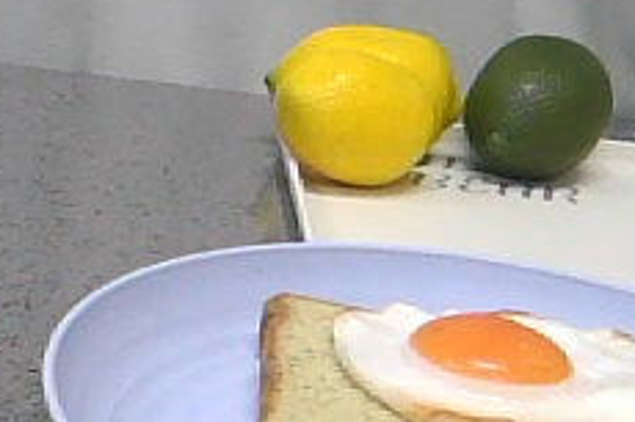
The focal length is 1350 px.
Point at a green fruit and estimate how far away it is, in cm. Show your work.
Position in the image: (539, 103)
Opposite edges: (465, 107), (611, 107)
Apparent span = 611 - 465 = 146 px
Physical span ≈ 6.8 cm
Distance = focal length · physical span / apparent span = 1350 · 6.8 / 146 = 62.9 cm
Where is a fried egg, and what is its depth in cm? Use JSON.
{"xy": [539, 387], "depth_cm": 32.6}
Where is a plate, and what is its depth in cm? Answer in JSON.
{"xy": [153, 359], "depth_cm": 36.4}
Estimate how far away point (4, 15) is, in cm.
75.6
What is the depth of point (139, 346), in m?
0.362
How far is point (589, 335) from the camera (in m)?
0.374
